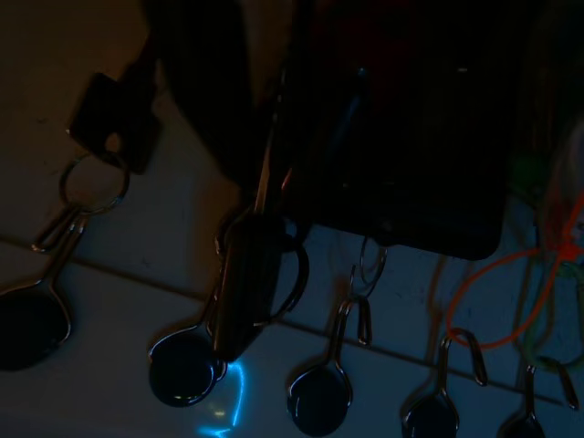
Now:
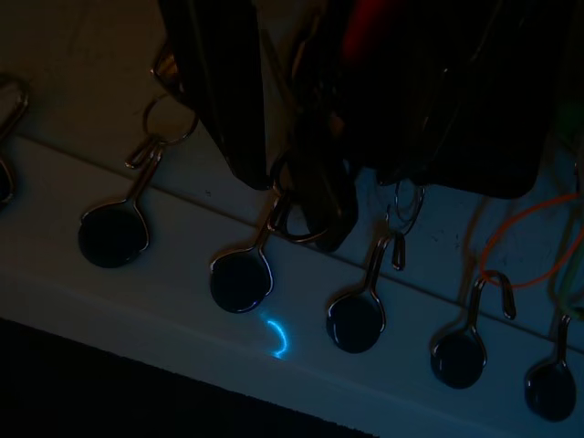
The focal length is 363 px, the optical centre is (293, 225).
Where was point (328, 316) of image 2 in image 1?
[289, 395]
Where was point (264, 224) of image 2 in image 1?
[210, 294]
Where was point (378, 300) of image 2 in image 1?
[342, 372]
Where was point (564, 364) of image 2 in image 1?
[533, 417]
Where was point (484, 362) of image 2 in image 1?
[457, 426]
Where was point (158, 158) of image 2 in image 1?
[80, 229]
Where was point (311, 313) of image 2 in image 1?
[270, 394]
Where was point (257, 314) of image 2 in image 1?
[206, 404]
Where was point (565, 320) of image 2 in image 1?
[530, 370]
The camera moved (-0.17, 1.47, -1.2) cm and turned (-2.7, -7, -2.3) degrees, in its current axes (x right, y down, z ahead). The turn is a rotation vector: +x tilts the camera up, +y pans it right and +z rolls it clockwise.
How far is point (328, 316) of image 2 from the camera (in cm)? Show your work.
In image 1: (289, 395)
Lens distortion: small
Corrected for the turn = (289, 395) rotated by (2.7, 7, 2.3) degrees = (327, 376)
Disparity in y = 376 - 316 = 60 px
Pixels from centre = 376 - 225 = 151 px
Depth = (focal length * move down - pixels from centre * move ahead) / disparity = (363 * 1.47 - 151 * (-1.2)) / 60 = (533.61 - (-181.2)) / 60 = 714.81 / 60 = 11.9 cm
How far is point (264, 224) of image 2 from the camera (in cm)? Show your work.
In image 1: (210, 294)
Lens distortion: small
Corrected for the turn = (210, 294) rotated by (2.7, 7, 2.3) degrees = (254, 273)
Disparity in y = 273 - 224 = 49 px
Pixels from centre = 273 - 225 = 48 px
Depth = (focal length * move down - pixels from centre * move ahead) / disparity = (363 * 1.47 - 48 * (-1.2)) / 49 = (533.61 - (-57.6)) / 49 = 591.21 / 49 = 12.1 cm
